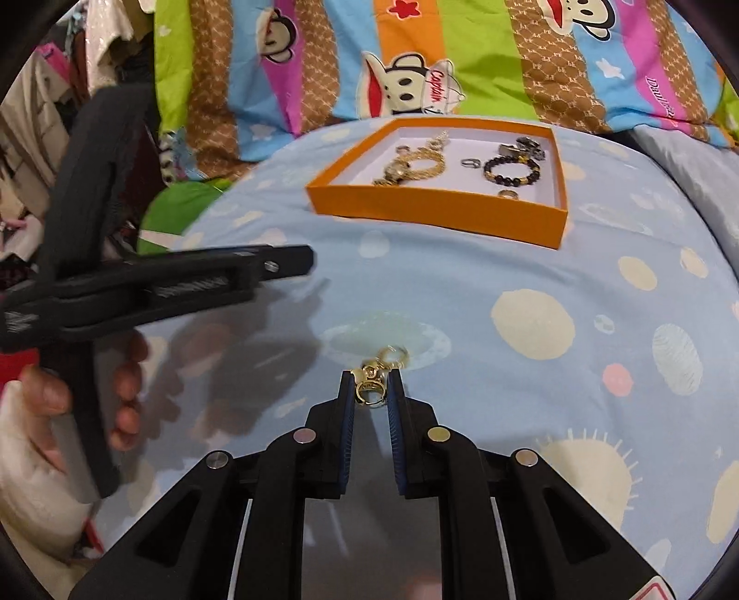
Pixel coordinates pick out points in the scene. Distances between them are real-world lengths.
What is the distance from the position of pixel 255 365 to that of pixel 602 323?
0.21m

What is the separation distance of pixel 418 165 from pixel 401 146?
0.07 metres

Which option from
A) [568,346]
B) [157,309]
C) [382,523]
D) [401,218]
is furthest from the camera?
[401,218]

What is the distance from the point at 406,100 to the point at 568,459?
1.888 feet

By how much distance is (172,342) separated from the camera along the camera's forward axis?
7.85 inches

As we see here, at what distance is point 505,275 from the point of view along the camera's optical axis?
0.16 m

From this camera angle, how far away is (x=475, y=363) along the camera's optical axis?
0.13 m

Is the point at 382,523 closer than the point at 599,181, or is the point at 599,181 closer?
the point at 382,523

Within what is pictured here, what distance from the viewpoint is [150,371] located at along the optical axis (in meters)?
0.19

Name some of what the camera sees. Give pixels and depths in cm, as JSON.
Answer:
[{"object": "blue sheet", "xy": [462, 286], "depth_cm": 16.2}, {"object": "gold earrings", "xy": [372, 387], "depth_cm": 13.0}]

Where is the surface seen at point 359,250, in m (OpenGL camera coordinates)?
(-0.009, 0.043, -0.206)

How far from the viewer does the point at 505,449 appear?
4.04 inches

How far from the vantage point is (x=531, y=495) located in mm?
50

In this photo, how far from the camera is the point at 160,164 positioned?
493 millimetres

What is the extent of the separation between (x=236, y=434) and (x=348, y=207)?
186 millimetres

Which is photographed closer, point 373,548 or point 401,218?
point 373,548

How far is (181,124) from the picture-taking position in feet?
1.41

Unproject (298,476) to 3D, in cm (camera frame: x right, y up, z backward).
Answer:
(-1.8, -4.2, -6.2)
